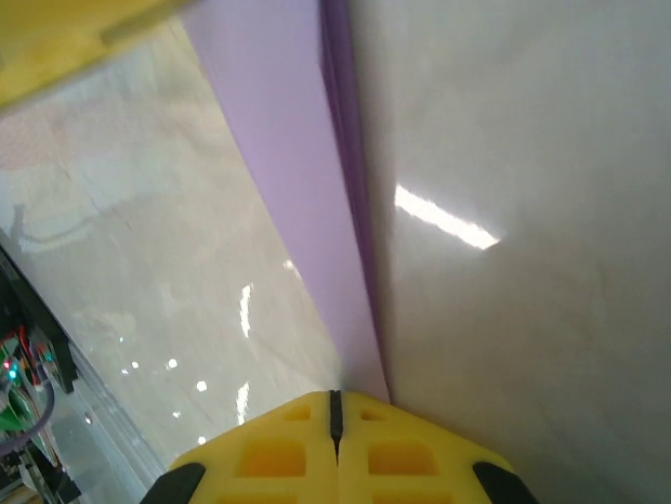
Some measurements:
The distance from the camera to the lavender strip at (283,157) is 8cm.
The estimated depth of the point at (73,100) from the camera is 14cm.
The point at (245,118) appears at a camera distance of 8cm.
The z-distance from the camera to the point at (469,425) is 7cm.
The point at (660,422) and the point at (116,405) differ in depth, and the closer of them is the point at (660,422).
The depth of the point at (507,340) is 6cm.
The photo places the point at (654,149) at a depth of 4cm.
